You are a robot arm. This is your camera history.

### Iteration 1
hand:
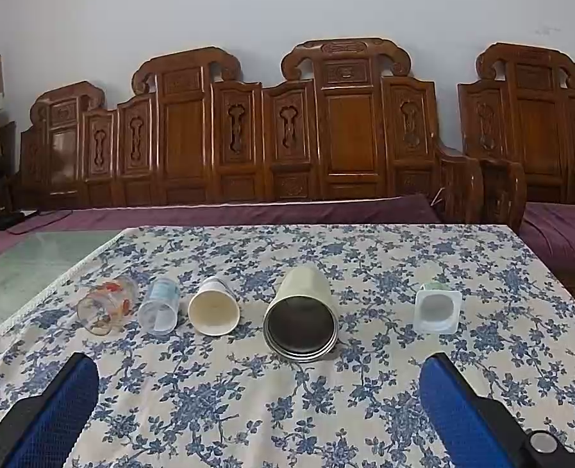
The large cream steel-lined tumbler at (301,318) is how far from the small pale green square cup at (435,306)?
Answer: It comes to 0.185 metres.
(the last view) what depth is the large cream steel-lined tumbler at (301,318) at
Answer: Estimated at 0.483 metres.
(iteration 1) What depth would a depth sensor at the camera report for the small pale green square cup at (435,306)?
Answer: 0.501 metres, roughly.

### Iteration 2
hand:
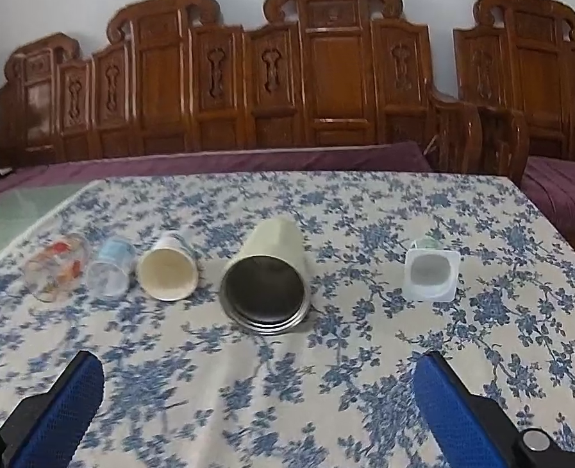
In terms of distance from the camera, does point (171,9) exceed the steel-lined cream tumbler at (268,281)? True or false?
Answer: true
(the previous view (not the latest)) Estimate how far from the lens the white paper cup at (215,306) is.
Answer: That's 0.533 metres.

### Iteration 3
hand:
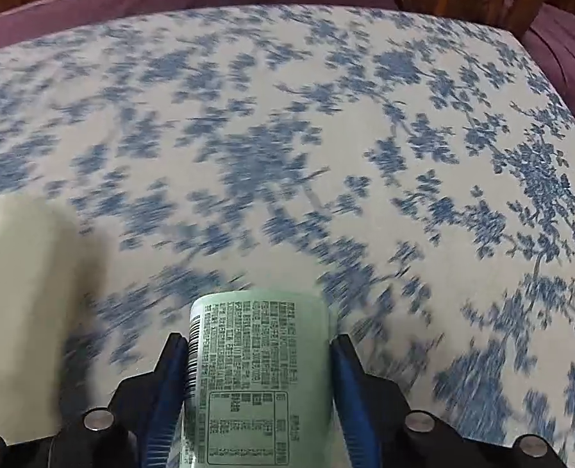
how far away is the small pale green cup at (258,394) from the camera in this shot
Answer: 0.099 metres.
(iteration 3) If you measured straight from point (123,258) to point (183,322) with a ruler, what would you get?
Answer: Roughly 0.063 metres in a straight line.
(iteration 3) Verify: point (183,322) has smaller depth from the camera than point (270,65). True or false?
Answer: true
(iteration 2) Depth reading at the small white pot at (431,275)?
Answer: Approximately 0.429 metres.
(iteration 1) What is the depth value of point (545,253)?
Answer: Looks like 0.920 metres.
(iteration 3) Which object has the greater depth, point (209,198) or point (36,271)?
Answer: Point (209,198) is farther.
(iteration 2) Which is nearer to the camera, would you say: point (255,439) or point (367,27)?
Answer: Should be point (255,439).
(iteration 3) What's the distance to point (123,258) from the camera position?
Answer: The depth is 0.235 metres.
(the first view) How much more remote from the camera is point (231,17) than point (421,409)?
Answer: It's 1.160 metres farther away.
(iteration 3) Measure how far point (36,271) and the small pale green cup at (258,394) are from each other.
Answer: ~0.134 metres
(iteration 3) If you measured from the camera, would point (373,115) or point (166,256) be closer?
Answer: Pretty sure it's point (166,256).
